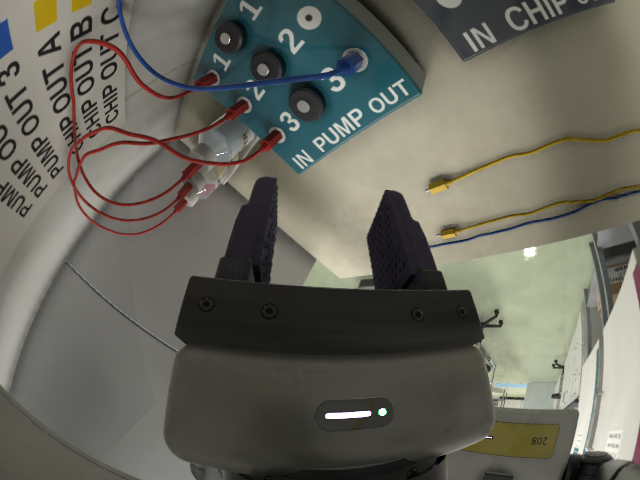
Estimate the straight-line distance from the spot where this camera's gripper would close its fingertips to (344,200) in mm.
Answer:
251

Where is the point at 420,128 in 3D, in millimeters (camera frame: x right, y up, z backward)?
(109, 121, -228)

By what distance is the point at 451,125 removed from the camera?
0.681 ft

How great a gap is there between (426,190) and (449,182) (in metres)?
0.034

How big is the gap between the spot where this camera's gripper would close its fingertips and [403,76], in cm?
11.9

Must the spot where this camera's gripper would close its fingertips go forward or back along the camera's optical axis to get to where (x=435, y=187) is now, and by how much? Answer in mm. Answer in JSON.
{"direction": "forward", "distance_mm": 135}

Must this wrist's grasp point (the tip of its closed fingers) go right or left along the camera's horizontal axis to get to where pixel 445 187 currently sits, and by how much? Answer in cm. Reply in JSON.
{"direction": "right", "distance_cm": 14.7}

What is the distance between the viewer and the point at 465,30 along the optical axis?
10.7cm

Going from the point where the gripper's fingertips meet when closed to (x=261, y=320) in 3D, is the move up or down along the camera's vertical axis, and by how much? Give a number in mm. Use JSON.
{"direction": "down", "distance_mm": 37}

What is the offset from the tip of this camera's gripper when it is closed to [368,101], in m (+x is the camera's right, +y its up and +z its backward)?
(0.035, 0.096, -0.040)

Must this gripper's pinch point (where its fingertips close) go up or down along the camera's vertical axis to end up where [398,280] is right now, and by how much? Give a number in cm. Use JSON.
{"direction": "down", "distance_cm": 3.3}

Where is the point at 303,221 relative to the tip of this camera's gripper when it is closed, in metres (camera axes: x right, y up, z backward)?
(-0.036, 0.020, -0.340)

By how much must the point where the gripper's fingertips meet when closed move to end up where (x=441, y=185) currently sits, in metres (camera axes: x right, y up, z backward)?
(0.141, 0.049, -0.128)

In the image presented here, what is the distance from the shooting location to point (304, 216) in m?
0.456

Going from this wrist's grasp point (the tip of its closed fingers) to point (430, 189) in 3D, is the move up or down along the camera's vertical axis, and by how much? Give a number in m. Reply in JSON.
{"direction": "up", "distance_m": 0.046}

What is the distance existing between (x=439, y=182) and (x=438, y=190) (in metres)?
0.010

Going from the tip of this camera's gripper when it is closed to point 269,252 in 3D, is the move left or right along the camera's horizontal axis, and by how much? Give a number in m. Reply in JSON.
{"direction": "left", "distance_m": 0.026}

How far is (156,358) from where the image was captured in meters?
0.334

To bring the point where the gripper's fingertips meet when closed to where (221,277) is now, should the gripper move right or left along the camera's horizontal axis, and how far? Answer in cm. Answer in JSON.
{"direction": "left", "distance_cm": 3.5}
